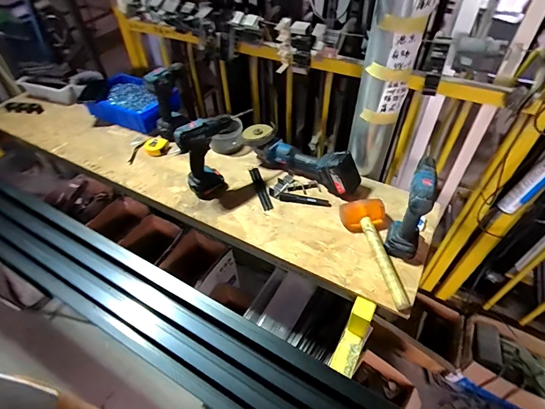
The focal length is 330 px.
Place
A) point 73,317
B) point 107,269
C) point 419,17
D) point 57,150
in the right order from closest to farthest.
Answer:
point 419,17
point 107,269
point 57,150
point 73,317

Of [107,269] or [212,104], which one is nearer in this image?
[107,269]

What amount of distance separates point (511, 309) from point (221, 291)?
140.8 centimetres

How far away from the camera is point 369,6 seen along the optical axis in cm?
70.3

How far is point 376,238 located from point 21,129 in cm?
150.1

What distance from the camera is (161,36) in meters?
1.29

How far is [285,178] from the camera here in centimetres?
98.5

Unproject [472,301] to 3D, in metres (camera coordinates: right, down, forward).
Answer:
(0.885, 0.429, 1.449)

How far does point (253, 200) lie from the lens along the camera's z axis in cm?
94.4

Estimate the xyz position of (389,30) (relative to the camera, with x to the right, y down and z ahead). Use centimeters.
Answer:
(24.6, -36.6, 69.1)

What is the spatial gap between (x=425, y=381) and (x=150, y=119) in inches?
61.47

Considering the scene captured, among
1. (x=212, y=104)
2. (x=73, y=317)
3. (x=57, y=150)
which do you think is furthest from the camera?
(x=212, y=104)

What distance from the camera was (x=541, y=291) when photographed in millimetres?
1494

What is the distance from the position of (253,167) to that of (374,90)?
1.371 feet

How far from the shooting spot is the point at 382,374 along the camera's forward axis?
1.28m

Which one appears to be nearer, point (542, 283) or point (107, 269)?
point (107, 269)

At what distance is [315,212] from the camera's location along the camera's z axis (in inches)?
35.47

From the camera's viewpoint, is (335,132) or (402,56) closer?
(402,56)

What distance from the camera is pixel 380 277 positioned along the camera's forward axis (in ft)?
2.46

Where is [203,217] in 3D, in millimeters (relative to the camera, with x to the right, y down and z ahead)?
(-194, 37, 918)

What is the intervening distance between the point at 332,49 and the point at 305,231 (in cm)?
53.9

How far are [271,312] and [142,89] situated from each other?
3.200 feet

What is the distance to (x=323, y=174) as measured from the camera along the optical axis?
2.968 ft
